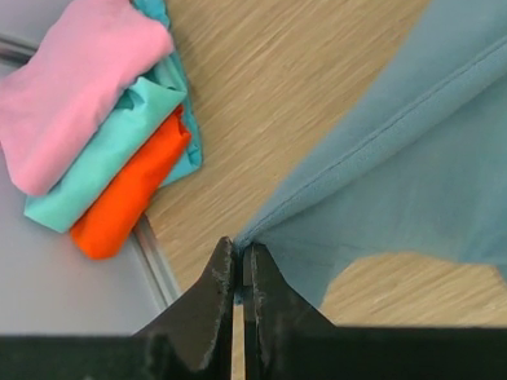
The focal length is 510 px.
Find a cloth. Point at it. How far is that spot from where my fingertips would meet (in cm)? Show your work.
Where the fingertips would meet: at (243, 250), depth ~ 14.9 cm
Cloth: at (53, 104), depth ~ 52.1 cm
Forward = object depth - fingertip depth = 52.1 - 14.9 = 37.2 cm
Right of the fingertips ~ -20.4 cm
Down from the fingertips ~ -10.4 cm
Distance = sqrt(forward**2 + right**2 + down**2) = sqrt(37.2**2 + (-20.4)**2 + (-10.4)**2) = 43.7 cm
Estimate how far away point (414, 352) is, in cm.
3.4
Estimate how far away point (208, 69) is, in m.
0.557
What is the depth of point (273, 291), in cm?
10.2
